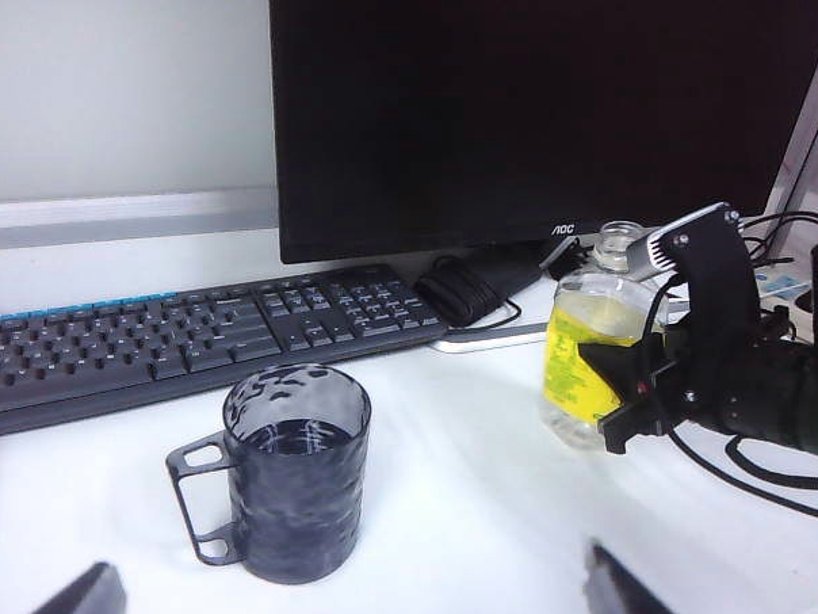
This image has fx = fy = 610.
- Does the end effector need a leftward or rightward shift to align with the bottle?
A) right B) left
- A
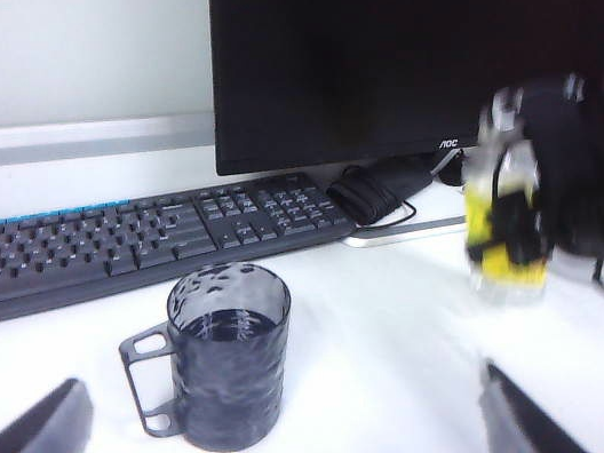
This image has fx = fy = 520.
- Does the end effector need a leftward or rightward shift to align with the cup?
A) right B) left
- B
